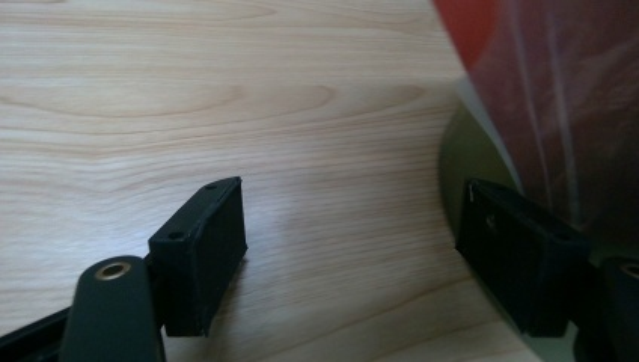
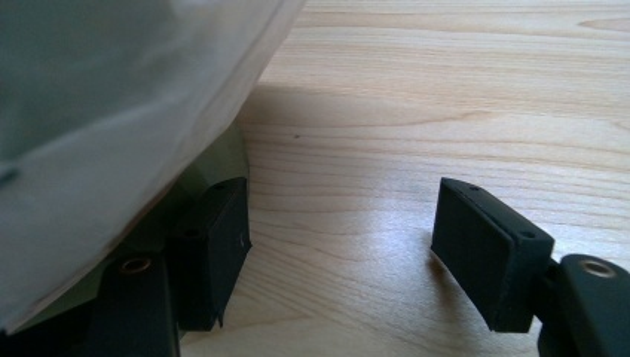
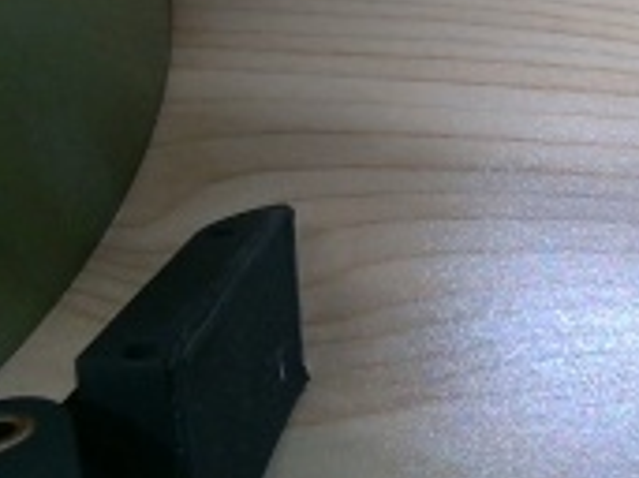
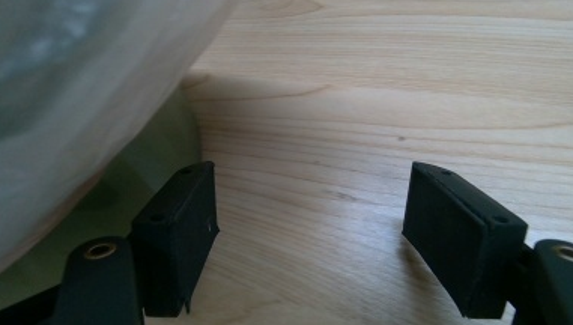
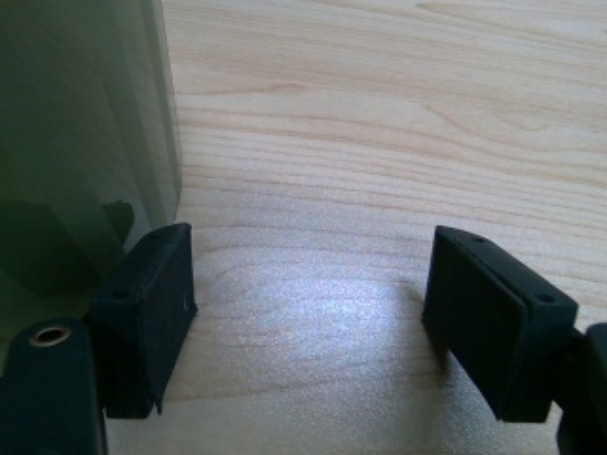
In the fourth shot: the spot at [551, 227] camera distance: 10.6cm.
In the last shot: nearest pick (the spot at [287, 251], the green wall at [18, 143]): The green wall at [18, 143].
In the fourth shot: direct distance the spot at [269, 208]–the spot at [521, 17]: 14.9cm.
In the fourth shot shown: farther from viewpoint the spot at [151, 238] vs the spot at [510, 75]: The spot at [510, 75].
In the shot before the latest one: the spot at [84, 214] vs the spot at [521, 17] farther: The spot at [521, 17].
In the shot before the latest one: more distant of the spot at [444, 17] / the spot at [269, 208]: The spot at [444, 17].
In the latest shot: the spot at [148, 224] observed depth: 8.3cm.
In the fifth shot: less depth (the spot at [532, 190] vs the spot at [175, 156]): The spot at [175, 156].
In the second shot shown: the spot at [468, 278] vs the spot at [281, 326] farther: The spot at [281, 326].
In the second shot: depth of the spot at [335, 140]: 14.3cm.
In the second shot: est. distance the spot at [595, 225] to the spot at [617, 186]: 1.9cm.
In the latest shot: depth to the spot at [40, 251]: 6.5cm.
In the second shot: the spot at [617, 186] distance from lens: 11.3cm.
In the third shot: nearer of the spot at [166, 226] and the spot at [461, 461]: The spot at [461, 461].
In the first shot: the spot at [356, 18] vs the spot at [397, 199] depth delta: 6.1cm.
